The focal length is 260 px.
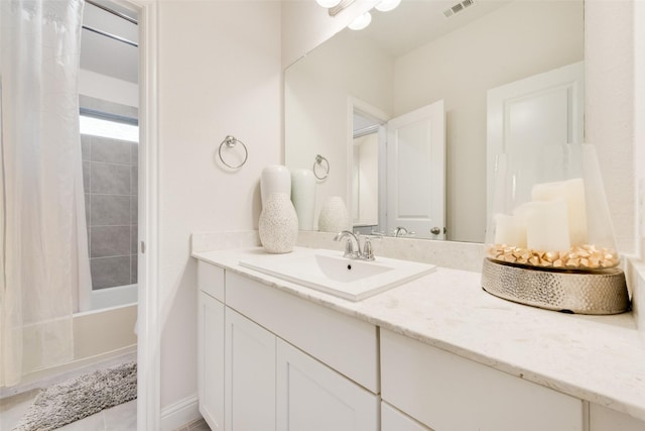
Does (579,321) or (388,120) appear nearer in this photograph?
(579,321)

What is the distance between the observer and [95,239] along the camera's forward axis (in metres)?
2.33

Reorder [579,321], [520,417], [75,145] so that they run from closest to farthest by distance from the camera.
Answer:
[520,417] → [579,321] → [75,145]

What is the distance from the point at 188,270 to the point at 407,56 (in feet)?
4.55

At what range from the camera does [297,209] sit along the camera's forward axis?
4.92ft

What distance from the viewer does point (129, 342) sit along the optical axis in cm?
183

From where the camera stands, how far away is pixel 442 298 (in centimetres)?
61

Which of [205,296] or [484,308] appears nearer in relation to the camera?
[484,308]

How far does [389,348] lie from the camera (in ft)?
1.61

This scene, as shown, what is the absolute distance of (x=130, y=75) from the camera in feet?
7.63

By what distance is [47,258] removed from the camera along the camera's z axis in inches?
50.6

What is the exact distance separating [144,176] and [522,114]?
1.45 metres

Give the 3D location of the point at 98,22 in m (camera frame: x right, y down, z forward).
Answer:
(-1.49, -1.28, 1.71)

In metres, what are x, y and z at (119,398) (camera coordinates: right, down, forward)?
(-1.10, 0.99, 1.39)

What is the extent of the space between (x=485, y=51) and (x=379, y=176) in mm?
567

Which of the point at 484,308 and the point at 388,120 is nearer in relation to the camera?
the point at 484,308

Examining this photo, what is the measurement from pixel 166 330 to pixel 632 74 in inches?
70.1

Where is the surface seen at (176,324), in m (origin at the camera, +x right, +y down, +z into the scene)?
(-0.70, 0.52, 1.23)

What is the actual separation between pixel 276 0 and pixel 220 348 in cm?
200

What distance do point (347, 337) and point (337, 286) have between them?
120mm

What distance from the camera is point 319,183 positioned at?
4.75 feet

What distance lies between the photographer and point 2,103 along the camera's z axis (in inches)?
46.8

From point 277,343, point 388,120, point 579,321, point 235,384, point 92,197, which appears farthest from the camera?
point 92,197
